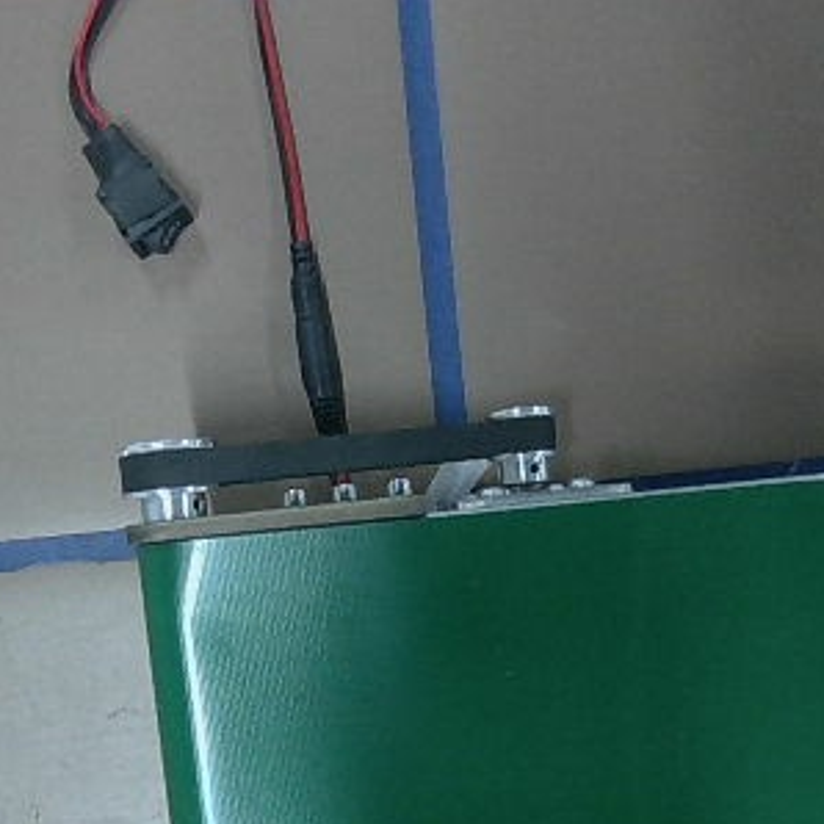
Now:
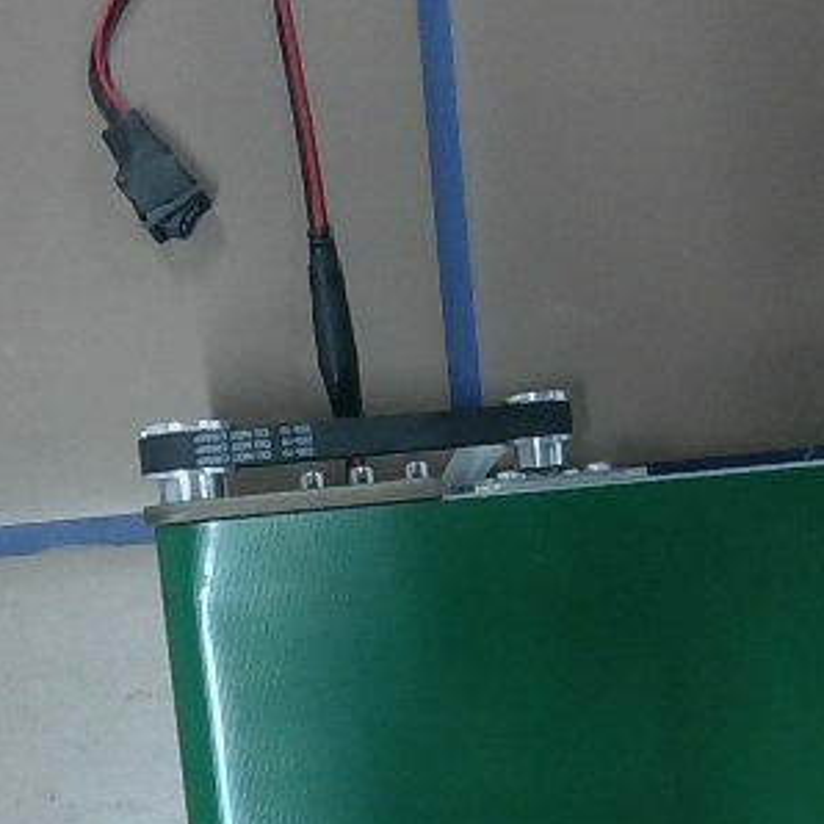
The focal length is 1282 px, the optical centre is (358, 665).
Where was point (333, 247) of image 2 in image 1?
[315, 262]
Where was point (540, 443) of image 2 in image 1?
[524, 459]
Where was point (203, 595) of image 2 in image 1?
[185, 613]
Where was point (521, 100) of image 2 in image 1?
[503, 113]
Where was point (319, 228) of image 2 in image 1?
[302, 242]
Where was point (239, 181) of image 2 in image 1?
[221, 195]
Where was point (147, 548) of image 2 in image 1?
[130, 566]
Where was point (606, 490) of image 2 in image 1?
[590, 507]
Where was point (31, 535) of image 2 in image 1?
[15, 551]
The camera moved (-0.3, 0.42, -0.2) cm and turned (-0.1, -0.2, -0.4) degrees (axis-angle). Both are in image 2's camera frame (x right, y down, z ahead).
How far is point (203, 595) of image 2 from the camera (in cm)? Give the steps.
In image 1: (185, 613)
Lens distortion: small
With the camera's turn undone = (185, 613) rotated by (0.1, 0.2, 0.4) degrees = (190, 610)
Shift in y = 610 - 595 = 15 px
Pixels from centre = 610 - 665 = -55 px
Depth = (focal length * move down - pixels from centre * move ahead) / shift = (1282 * 0.42 - (-55) * (-0.2)) / 15 = (538.44 - 11) / 15 = 527.44 / 15 = 35.2 cm
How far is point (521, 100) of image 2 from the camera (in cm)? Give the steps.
In image 1: (503, 113)
Lens distortion: small
With the camera's turn undone = (503, 113) rotated by (0.1, 0.2, 0.4) degrees = (512, 111)
Shift in y = 111 - 100 = 11 px
Pixels from centre = 111 - 665 = -554 px
Depth = (focal length * move down - pixels from centre * move ahead) / shift = (1282 * 0.42 - (-554) * (-0.2)) / 11 = (538.44 - 110.8) / 11 = 427.64 / 11 = 38.9 cm
